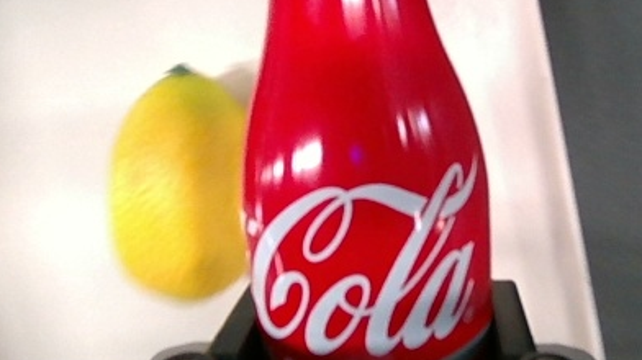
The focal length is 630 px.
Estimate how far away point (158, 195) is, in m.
0.203
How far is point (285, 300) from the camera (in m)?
0.111
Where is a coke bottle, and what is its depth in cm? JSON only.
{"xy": [359, 190], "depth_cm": 10.3}
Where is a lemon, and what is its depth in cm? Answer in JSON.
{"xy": [176, 187], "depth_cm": 20.3}
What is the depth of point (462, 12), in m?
0.225
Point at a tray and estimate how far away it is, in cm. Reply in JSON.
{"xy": [539, 110], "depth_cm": 22.5}
